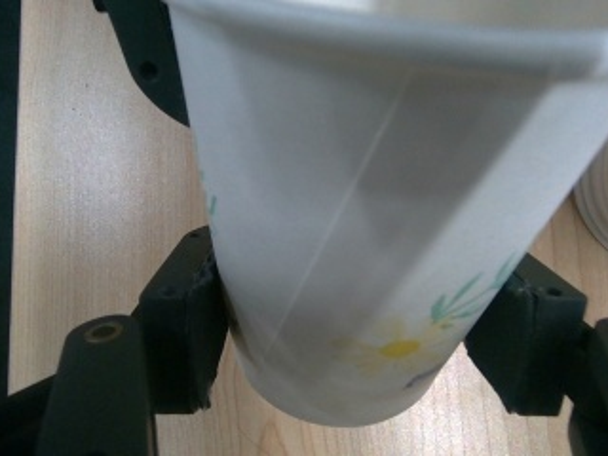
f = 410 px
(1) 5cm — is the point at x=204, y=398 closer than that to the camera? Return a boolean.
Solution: False
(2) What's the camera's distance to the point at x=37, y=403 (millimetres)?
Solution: Roughly 61mm
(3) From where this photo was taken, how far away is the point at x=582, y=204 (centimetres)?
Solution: Roughly 17.0cm
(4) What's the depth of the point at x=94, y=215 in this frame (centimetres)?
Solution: Roughly 16.8cm
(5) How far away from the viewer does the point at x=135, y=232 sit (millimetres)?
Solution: Roughly 167mm
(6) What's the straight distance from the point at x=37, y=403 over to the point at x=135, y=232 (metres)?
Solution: Roughly 0.113m
